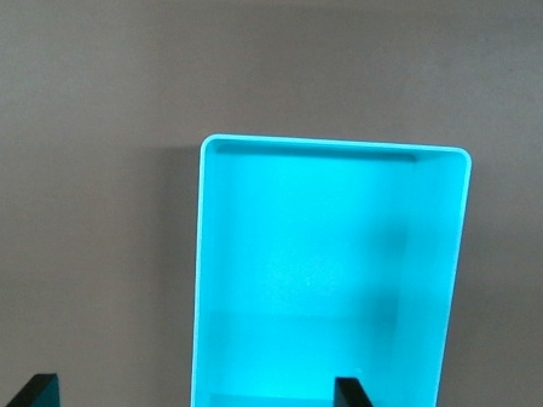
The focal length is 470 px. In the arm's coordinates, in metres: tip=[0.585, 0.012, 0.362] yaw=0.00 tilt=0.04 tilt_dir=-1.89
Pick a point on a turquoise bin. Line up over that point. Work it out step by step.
Turquoise bin: pixel (329, 239)
Spot straight below the gripper: (222, 220)
Error right in the picture ≈ 0.118 m
Error up in the picture ≈ -0.022 m
Picture right, in the arm's axes = (cos(yaw), sin(yaw)) = (cos(0.00), sin(0.00)) = (1.000, 0.000)
Picture up, in the arm's axes = (-sin(yaw), cos(yaw)) = (0.000, 1.000)
Move = error right × picture right + error up × picture up = 0.118 × (1.000, 0.000) + (-0.022) × (0.000, 1.000) = (0.118, -0.022) m
Target = tip + move = (0.585, 0.012) + (0.118, -0.022) = (0.703, -0.010) m
Distance to move = √(0.118² + (-0.022)²) = 0.120 m
Lined up before moving (within 0.02 m)? 0.120 ≥ 0.02, so no
